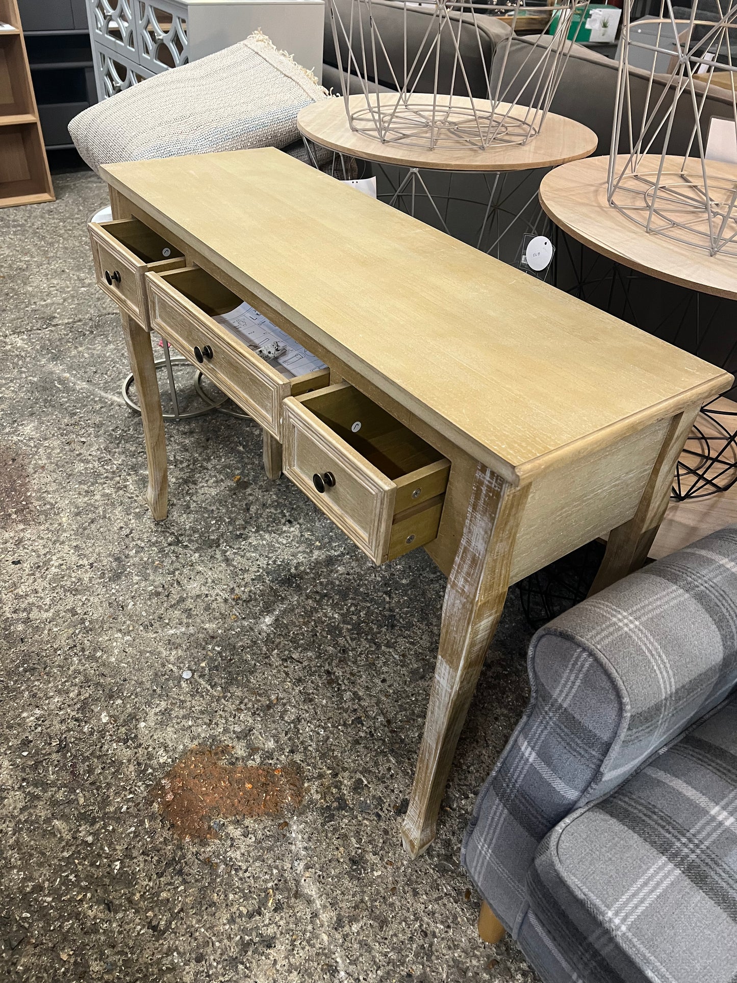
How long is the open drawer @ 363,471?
0.29 meters
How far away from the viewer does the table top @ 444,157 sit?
1.92 meters
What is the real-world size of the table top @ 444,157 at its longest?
0.59 meters
